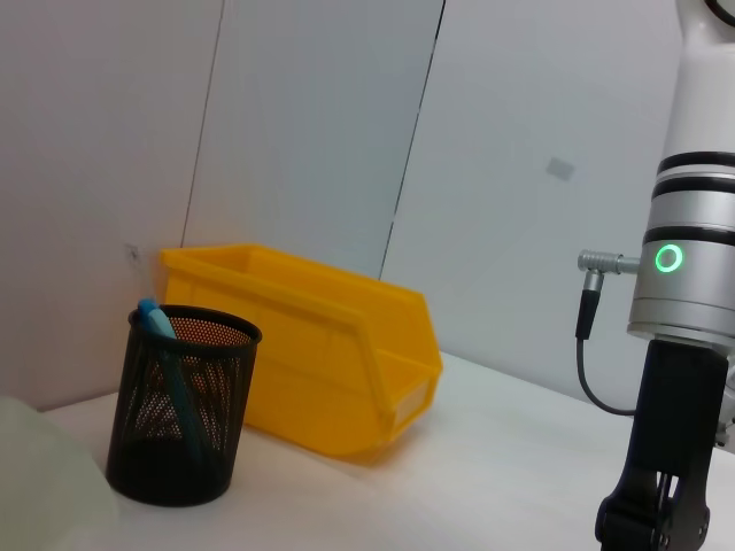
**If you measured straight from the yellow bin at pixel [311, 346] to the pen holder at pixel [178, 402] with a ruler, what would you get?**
12.9 cm

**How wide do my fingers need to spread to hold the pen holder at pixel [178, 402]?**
7.7 cm

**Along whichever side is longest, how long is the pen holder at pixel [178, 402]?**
12.9 cm

